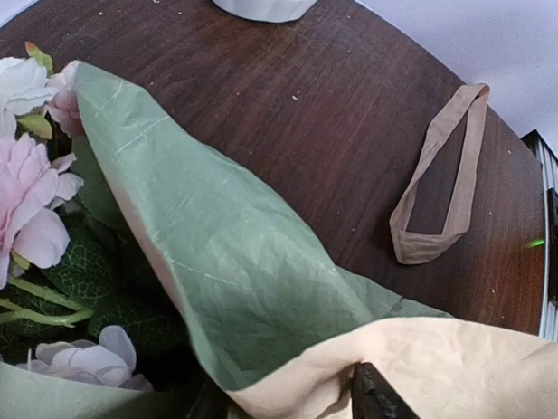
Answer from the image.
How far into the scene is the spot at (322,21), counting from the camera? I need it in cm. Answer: About 30.8 cm.
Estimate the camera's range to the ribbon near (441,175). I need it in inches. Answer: That's 10.8 in.
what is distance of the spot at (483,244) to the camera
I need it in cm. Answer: 26.4 cm from the camera.
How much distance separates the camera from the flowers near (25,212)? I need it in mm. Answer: 77 mm from the camera.
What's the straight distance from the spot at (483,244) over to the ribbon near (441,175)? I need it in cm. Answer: My estimate is 8.6 cm.
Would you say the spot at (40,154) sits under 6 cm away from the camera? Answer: No.
